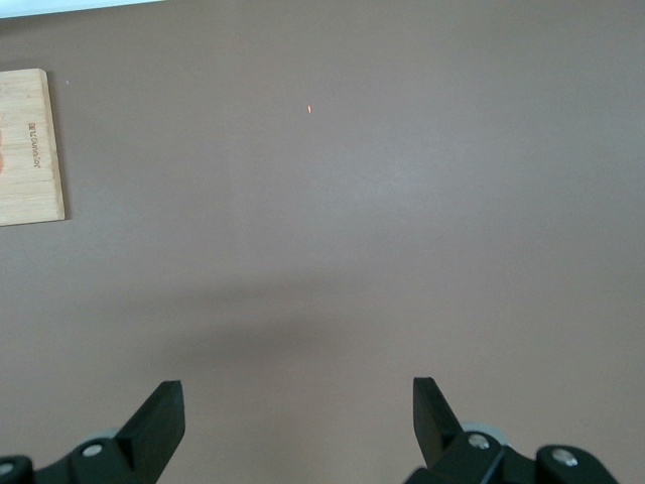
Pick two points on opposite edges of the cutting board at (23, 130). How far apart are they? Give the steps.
True span: about 24.2 cm
Opposite edges: (18, 71), (32, 222)
Span in the image = sqrt((32 - 18)^2 + (222 - 71)^2) = 152 px
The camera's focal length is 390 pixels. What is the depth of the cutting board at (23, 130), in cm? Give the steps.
Distance from the camera = focal length * true span / span in the image = 390 * 24.2 / 152 = 62.1 cm
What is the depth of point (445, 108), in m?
0.612
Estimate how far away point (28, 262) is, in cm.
64.8
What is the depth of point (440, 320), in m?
0.632
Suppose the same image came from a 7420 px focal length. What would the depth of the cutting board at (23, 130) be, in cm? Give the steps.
Distance from the camera = focal length * true span / span in the image = 7420 * 24.2 / 152 = 1181.3 cm
